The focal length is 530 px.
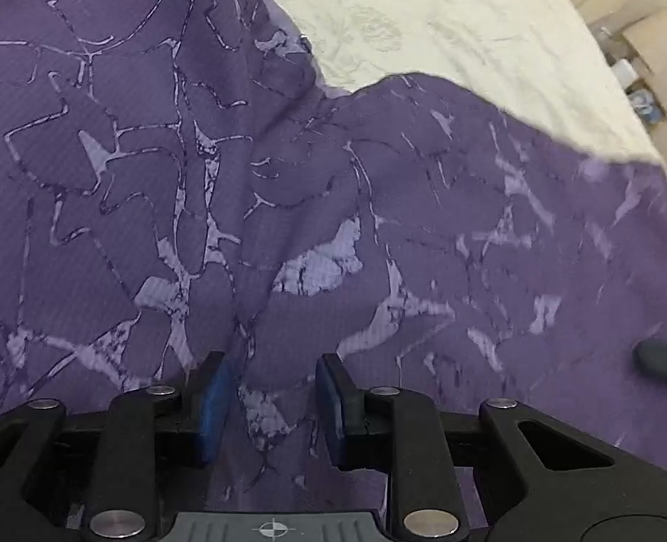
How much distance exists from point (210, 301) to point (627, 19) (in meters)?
1.838

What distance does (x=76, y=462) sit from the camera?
8.5 centimetres

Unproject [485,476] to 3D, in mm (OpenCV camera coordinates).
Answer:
(29, 39, 91)

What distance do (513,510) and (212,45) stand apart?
17.3 centimetres

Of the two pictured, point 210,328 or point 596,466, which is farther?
point 210,328

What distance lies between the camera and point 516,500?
0.073m

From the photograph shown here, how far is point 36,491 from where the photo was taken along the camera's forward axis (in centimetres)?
6.7

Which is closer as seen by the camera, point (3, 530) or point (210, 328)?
point (3, 530)

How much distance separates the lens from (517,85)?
451 millimetres

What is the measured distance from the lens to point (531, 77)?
492mm

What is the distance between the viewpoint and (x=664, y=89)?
4.888 feet

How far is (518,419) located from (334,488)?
60mm

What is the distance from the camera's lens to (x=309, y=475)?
0.434 ft

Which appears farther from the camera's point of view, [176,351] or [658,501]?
[176,351]

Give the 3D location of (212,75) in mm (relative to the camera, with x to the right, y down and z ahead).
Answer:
(-42, -69, 174)

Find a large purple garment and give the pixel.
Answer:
[50, 168]

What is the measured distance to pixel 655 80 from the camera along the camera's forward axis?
148.3cm

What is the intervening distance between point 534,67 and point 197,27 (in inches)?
18.19
